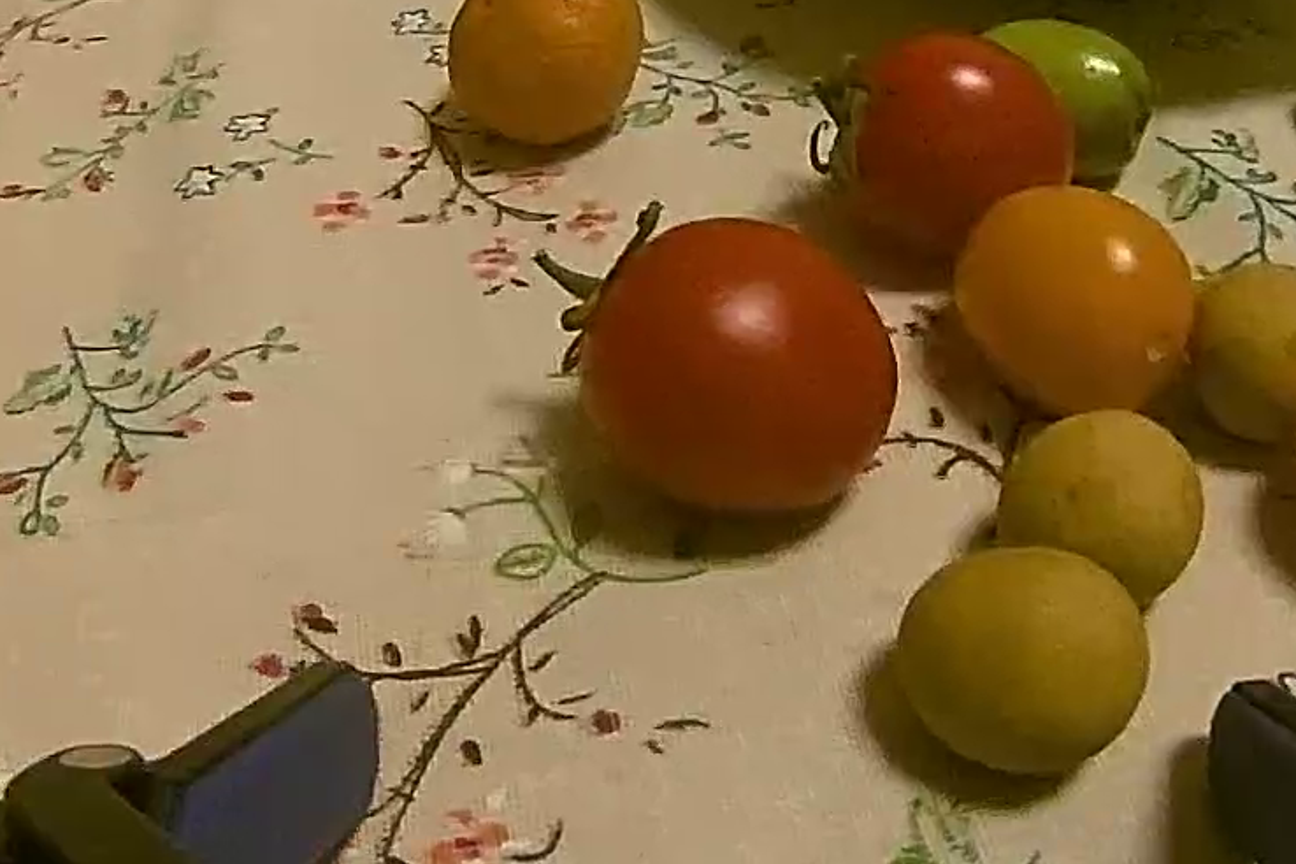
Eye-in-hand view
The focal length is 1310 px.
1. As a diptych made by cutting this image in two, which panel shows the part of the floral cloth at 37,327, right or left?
left
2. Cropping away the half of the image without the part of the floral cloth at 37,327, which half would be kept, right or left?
left
